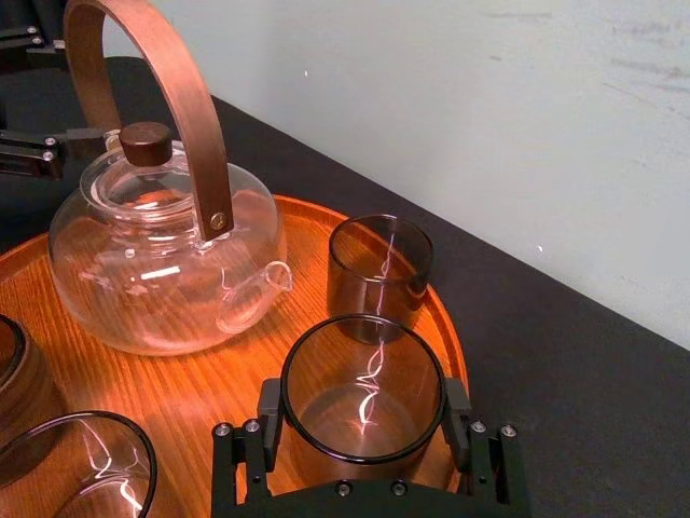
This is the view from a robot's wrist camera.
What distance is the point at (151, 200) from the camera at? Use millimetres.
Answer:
approximately 231 millimetres
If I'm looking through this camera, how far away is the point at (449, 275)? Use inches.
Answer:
approximately 13.8 inches
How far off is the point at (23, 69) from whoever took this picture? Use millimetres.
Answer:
approximately 277 millimetres
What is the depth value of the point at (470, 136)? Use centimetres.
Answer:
approximately 36.4 centimetres
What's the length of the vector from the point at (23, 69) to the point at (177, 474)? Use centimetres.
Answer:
approximately 27.4 centimetres
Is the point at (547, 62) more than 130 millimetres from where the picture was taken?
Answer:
yes
